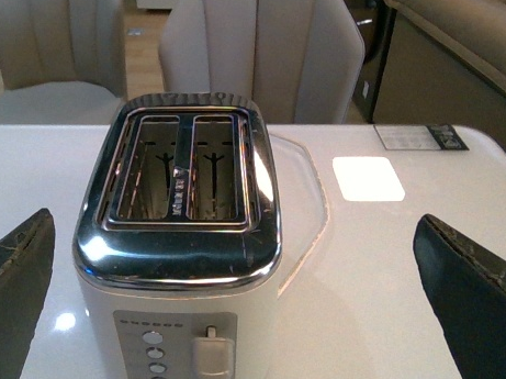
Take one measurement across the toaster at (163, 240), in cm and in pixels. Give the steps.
Actual size ≈ 14.3 cm
Edges: (74, 240), (281, 240)
Size in the image = 281 − 74 = 207 px
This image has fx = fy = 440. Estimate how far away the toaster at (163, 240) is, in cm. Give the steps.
Distance from the camera = focal length × actual size / size in the image = 440 × 14.3 / 207 = 30.4 cm
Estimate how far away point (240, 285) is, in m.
0.275
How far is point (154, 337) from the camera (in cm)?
29.7
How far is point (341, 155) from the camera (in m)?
0.690
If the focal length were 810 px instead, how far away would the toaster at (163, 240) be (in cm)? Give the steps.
Distance from the camera = focal length × actual size / size in the image = 810 × 14.3 / 207 = 56.0 cm
